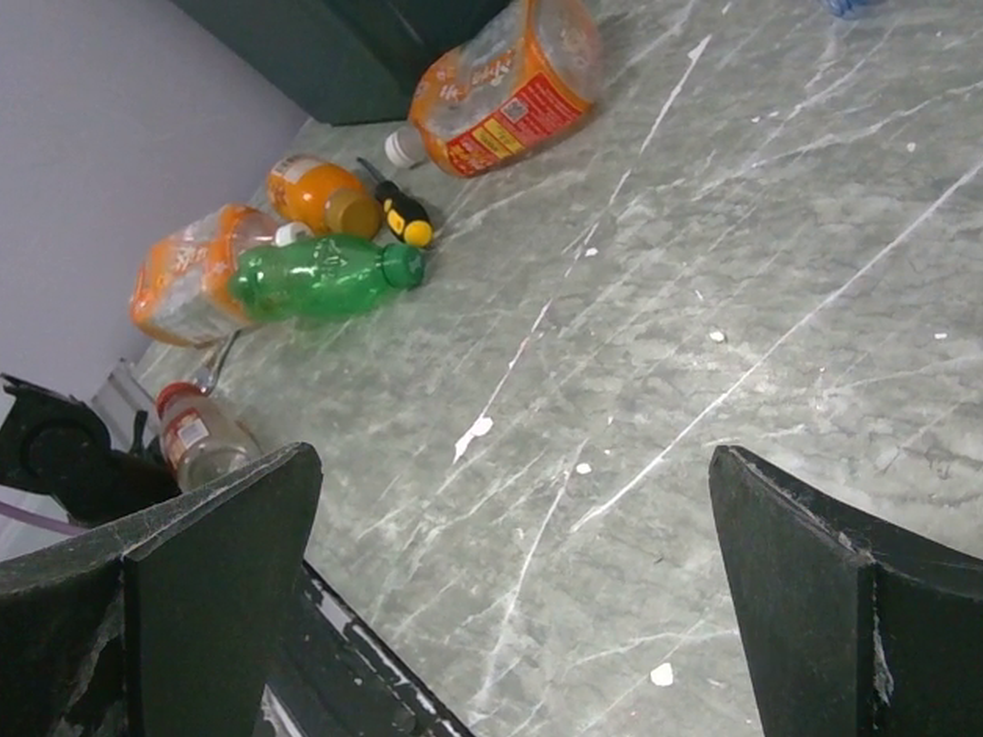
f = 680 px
**To remove the green bottle near <314, 278> from the shot by discarding one half, right or left, which half goes?**
left

**For the slowest grab of the green bottle near <314, 278>, should the gripper parked at the right or left edge of the picture be used?**
right

